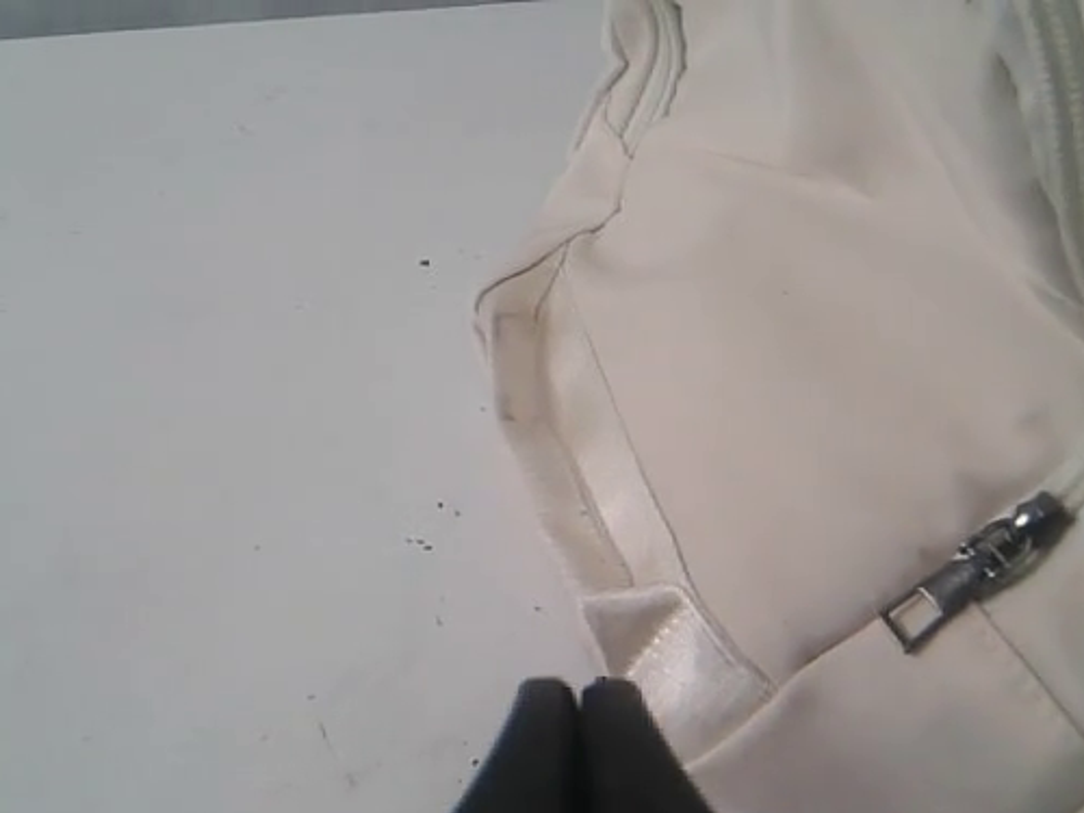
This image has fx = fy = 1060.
Measured from the camera, the zip slider is 0.215 meters away.
Looking through the camera, the bag is about 0.240 meters away.
The object referred to as the zip slider is roughly 0.041 meters long.
The width of the zip slider is 0.011 meters.
